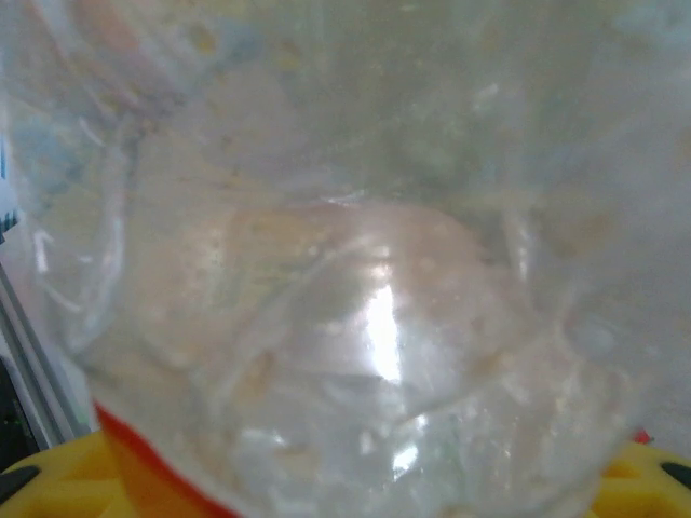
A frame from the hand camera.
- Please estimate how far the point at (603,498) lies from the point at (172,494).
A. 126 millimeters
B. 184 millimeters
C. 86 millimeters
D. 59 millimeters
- D
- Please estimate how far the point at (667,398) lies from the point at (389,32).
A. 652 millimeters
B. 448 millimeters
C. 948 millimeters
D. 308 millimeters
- D
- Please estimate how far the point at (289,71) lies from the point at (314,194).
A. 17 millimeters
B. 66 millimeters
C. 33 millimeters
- B
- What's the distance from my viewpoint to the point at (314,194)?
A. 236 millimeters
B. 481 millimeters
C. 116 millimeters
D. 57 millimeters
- A
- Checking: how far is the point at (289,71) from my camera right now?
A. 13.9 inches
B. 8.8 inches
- B
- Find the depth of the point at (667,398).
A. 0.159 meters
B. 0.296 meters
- B
